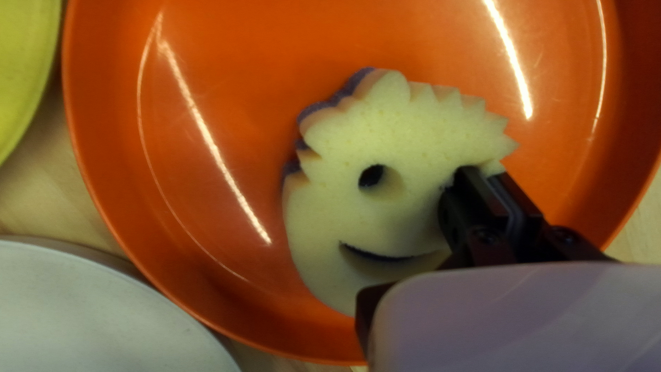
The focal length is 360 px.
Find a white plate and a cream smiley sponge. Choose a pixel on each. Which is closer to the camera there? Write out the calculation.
White plate: pixel (88, 322), depth ≈ 19.9 cm
Cream smiley sponge: pixel (398, 129), depth ≈ 13.6 cm
Depths: 13.6 < 19.9
Closer to the camera: cream smiley sponge
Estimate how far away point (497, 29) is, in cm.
16.1
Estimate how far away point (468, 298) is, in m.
0.072
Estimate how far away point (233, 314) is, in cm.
18.6
